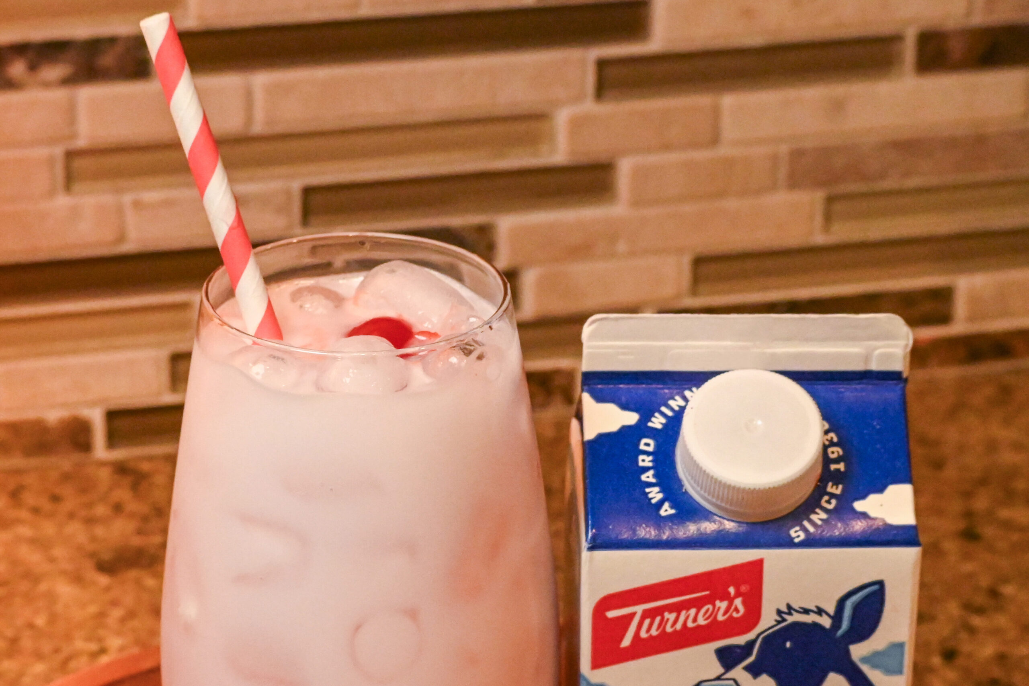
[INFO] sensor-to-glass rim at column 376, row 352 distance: 13.5 inches
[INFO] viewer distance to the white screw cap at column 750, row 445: 14.9 inches
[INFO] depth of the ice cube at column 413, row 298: 14.9 inches
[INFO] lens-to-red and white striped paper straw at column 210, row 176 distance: 14.4 inches
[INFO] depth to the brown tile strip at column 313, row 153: 22.4 inches
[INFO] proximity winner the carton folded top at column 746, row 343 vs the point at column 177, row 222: the carton folded top at column 746, row 343
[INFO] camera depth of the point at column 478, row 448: 14.0 inches
